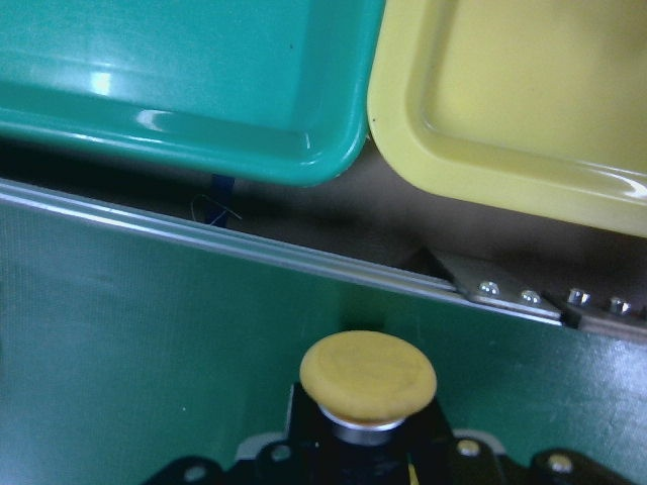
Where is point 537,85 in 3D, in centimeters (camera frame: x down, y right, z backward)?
(-6.7, 9.1, -20.1)

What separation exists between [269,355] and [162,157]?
0.091 metres

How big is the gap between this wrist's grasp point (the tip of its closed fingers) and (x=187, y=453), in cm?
6.5

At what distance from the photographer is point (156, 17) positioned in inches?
7.85

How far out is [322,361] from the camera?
14.2 centimetres

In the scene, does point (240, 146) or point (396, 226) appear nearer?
point (240, 146)

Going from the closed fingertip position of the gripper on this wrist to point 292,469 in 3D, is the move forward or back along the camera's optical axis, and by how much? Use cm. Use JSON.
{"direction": "back", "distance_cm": 5.3}

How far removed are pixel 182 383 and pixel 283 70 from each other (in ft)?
0.438

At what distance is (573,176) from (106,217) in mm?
180

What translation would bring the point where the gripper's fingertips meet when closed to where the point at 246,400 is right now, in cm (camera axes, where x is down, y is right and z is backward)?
(-0.3, -3.9, -0.3)

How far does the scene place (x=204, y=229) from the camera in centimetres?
16.3

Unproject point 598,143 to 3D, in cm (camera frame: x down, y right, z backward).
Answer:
(-4.3, 12.0, -20.6)

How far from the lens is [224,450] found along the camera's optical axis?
0.168 m

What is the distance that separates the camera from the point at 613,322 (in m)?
0.154

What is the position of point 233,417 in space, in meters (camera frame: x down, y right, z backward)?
(0.062, -0.032, -0.165)

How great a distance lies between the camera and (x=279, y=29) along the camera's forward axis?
19.9cm

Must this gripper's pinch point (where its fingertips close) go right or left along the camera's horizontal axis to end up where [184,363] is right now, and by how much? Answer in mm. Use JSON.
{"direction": "left", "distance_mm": 60}

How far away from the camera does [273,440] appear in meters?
0.123

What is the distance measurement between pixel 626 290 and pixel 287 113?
18.0 cm

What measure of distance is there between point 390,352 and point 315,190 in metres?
0.095

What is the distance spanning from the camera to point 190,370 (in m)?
0.161

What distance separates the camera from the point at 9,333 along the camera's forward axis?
16.0cm

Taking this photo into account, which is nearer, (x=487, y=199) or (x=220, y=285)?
(x=220, y=285)

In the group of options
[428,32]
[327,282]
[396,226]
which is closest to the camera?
[327,282]

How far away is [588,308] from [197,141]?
15.8 cm

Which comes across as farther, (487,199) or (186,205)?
(186,205)

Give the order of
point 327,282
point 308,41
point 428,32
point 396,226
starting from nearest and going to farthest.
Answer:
1. point 327,282
2. point 428,32
3. point 308,41
4. point 396,226
